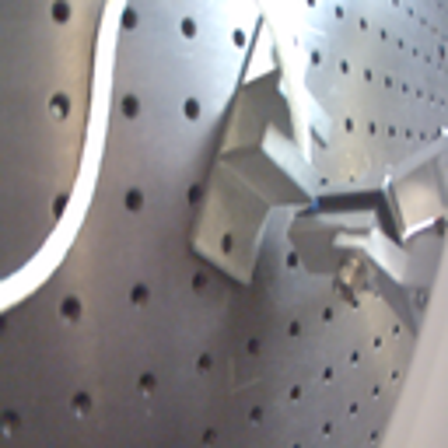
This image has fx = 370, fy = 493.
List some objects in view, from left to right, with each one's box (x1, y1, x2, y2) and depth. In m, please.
1. white cable: [0, 0, 126, 312], 0.102 m
2. metal bracket: [192, 46, 318, 284], 0.133 m

